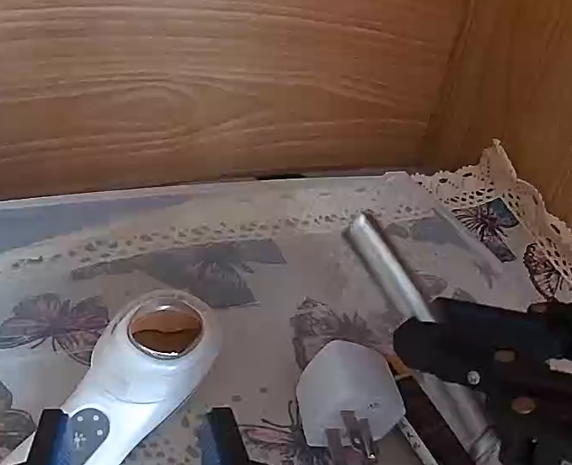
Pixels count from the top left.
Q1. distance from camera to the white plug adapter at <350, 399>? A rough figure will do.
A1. roughly 20 centimetres

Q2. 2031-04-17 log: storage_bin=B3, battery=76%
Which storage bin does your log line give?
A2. B3

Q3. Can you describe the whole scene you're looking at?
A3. A surface covered by a butterfly-patterned cloth with a lace edge sits under a clear plastic cover, with wood-grain panels behind and to the side. On it are a white handheld device with an oval window and a white plug adapter with metal prongs. A silver rod and a black mechanical part are on the right.

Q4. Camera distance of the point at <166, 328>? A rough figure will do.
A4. roughly 19 centimetres

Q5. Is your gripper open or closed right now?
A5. It looks open

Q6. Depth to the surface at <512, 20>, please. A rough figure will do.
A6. roughly 39 centimetres

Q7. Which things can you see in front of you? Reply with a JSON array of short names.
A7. ["white handheld device with an oval window", "white plug adapter", "silver metal rod", "black mechanical part", "butterfly-patterned cloth with lace edge", "clear plastic cover", "wooden panels", "dark gripper fingers"]

